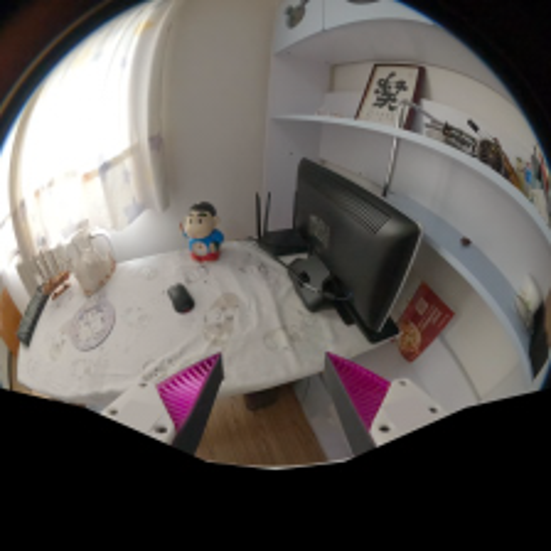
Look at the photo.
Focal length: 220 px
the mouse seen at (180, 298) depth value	61.6 cm.
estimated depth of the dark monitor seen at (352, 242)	47.1 cm.
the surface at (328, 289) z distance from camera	63.2 cm.
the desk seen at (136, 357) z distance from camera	46.6 cm.
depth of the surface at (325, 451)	92.5 cm.
